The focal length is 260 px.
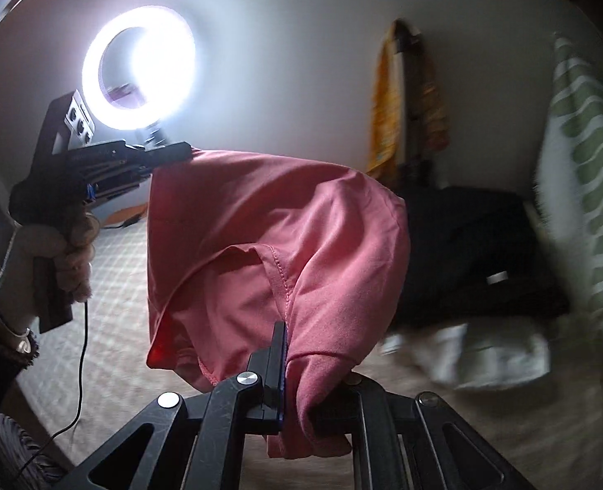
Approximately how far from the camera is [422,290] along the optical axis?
239 millimetres

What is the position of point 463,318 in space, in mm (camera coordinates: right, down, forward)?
(166, 72, 217)

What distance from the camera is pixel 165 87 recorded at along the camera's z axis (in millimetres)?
376

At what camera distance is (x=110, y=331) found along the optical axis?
0.297 meters

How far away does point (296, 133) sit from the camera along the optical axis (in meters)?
0.479

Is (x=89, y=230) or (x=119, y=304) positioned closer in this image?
(x=89, y=230)

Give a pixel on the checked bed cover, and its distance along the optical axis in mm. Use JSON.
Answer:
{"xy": [126, 273], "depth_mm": 396}

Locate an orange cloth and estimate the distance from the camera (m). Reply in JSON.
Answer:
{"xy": [386, 103], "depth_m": 0.368}

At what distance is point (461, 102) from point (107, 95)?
2.292 feet

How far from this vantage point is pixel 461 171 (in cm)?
44.4

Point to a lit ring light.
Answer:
(140, 68)

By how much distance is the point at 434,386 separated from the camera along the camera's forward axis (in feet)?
0.668

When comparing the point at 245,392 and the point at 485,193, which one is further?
the point at 485,193

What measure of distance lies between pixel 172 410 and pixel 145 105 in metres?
0.551

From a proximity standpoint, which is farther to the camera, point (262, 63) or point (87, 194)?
point (262, 63)

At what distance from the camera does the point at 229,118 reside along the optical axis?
18.43 inches

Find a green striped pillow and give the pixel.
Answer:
(580, 149)

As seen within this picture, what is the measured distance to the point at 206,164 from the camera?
20.6cm

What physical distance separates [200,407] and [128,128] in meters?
0.568

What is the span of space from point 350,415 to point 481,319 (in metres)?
0.228

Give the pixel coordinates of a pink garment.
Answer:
(250, 232)

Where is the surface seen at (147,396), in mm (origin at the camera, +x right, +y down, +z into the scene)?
(-182, 176, 222)
